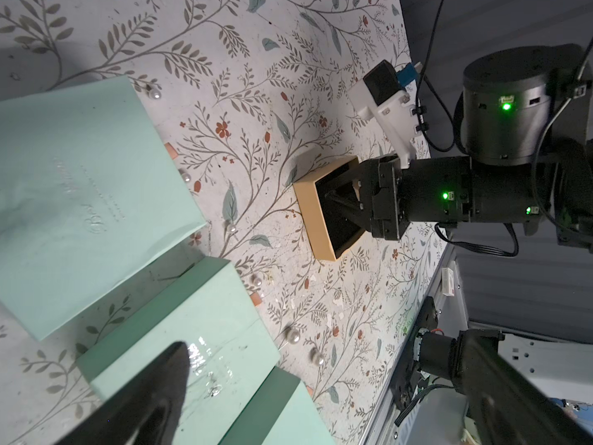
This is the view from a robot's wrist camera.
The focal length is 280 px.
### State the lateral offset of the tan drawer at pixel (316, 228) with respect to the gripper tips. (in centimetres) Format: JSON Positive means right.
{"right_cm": -0.8}

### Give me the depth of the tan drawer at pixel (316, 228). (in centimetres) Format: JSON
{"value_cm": 30.1}

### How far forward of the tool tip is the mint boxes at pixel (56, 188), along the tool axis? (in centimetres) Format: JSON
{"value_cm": 5.6}

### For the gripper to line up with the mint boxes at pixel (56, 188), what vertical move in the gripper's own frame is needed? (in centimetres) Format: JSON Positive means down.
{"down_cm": -3.2}

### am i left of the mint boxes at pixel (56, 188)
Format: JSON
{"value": false}

